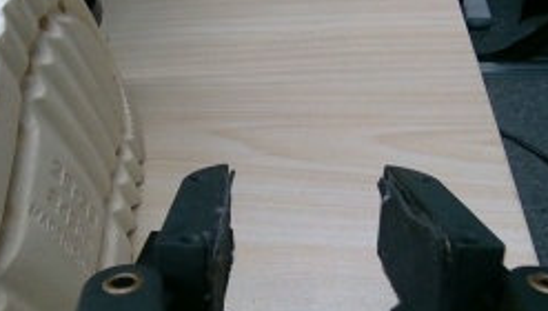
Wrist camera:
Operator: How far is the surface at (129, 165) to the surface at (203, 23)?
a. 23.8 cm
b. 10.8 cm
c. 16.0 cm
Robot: c
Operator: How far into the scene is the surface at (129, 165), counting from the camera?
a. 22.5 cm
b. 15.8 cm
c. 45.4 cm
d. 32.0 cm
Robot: a
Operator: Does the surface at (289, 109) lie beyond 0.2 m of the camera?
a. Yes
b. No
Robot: a
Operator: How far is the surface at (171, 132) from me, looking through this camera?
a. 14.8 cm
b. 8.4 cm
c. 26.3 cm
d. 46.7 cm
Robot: c
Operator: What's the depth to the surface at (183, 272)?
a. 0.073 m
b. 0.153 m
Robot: a
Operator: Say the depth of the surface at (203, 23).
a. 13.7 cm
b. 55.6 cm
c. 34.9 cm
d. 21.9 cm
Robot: c
